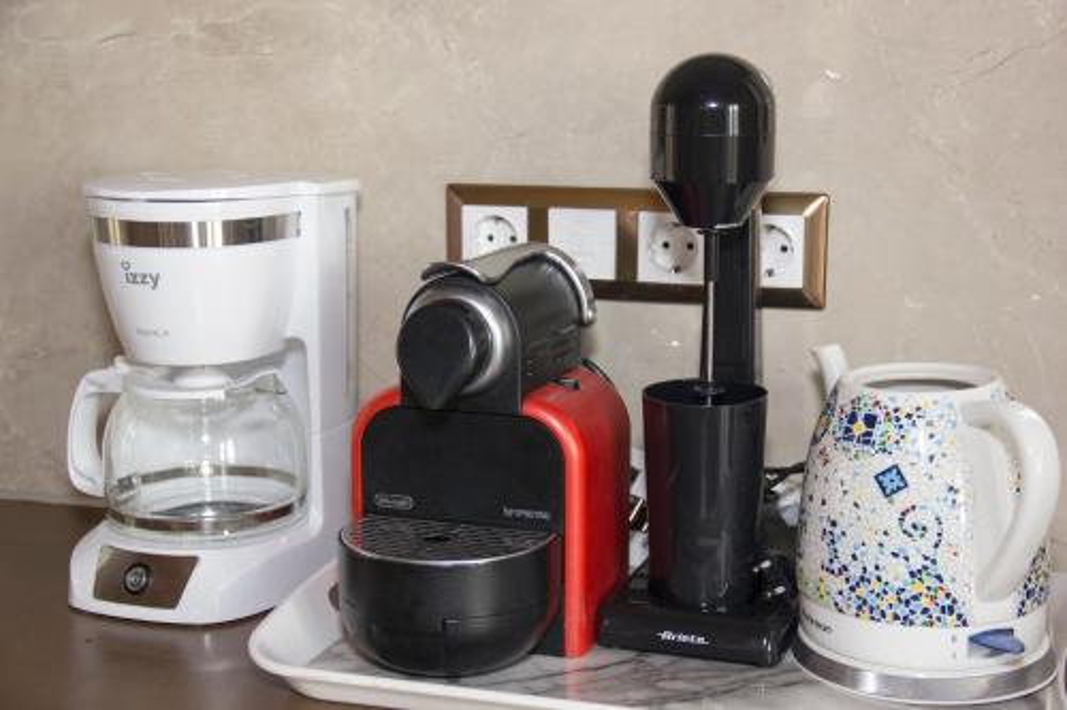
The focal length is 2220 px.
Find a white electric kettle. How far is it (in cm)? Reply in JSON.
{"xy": [927, 534], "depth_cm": 132.2}
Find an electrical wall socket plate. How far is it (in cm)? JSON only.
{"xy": [639, 239], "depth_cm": 160.4}
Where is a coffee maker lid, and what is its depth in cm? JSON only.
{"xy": [214, 186], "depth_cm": 149.4}
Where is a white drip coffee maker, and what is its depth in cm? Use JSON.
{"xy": [214, 395], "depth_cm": 154.5}
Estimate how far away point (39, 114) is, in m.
1.759
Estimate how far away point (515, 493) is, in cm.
139.7
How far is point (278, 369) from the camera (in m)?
1.598
